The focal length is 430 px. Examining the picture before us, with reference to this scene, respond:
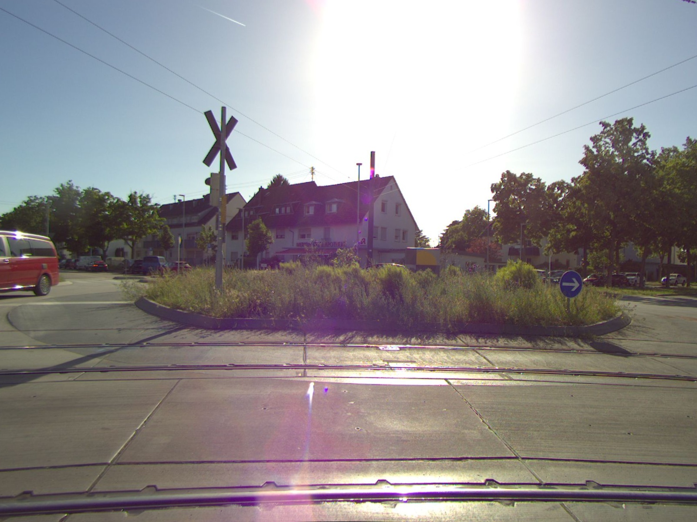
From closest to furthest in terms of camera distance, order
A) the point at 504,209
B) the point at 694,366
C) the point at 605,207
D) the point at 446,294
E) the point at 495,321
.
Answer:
the point at 694,366 → the point at 495,321 → the point at 446,294 → the point at 605,207 → the point at 504,209

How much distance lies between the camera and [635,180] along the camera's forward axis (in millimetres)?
33048

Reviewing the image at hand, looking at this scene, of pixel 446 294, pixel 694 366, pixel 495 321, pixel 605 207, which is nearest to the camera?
pixel 694 366

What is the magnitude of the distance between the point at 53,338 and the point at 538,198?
42.1m

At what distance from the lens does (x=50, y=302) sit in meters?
10.5

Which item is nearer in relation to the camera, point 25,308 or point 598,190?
point 25,308

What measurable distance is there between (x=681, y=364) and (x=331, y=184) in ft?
157

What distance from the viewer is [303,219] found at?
48.8 meters

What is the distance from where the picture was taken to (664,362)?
6339 mm

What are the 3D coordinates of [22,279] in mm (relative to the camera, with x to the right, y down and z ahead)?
(-9867, 539, 13049)

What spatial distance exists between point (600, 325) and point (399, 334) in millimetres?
4580

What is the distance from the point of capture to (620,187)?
33157 millimetres

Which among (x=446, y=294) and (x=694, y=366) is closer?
(x=694, y=366)

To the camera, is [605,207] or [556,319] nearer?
[556,319]

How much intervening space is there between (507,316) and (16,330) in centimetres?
919

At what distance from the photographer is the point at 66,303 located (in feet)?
33.4

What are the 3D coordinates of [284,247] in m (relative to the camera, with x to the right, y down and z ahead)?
(-7.15, -1.41, 47.68)

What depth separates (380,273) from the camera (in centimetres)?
1070

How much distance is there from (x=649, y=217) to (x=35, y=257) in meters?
38.9

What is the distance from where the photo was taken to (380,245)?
45.4 m

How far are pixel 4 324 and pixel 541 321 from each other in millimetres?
10250

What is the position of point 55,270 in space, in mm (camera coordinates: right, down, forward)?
(-9991, 304, 14685)

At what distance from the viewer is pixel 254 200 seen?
61088mm
